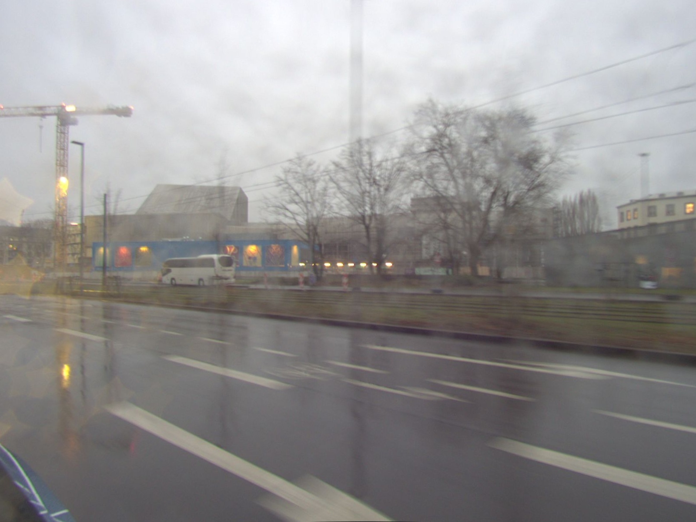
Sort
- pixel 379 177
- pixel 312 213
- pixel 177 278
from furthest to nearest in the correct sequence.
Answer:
pixel 177 278, pixel 312 213, pixel 379 177

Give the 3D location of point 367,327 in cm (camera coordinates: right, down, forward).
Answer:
(46, 153, 1023)

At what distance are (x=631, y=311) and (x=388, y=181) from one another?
36900 mm

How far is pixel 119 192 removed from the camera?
2360 cm

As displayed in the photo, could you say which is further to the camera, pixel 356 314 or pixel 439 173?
pixel 439 173

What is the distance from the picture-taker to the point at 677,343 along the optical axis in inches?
277

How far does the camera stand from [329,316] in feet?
40.1

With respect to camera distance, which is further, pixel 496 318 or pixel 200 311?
pixel 200 311

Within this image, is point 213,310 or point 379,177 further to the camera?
point 379,177

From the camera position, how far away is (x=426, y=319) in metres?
11.7

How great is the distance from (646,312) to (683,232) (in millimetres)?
25879

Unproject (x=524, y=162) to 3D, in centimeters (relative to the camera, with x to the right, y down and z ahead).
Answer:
(386, -211, 930)

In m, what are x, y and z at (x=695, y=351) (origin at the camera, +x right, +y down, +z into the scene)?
(5.15, 1.30, 6.20)

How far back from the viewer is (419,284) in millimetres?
43155

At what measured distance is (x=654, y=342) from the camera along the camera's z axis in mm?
7088

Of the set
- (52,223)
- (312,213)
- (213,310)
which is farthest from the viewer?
(312,213)

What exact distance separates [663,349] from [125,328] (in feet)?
38.8

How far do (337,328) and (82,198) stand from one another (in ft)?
72.7

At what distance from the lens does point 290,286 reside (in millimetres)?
48101

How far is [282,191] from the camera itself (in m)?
49.3

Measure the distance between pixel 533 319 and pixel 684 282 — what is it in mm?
29925

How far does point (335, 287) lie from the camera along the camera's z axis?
45531 millimetres

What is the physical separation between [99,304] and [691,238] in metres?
39.4
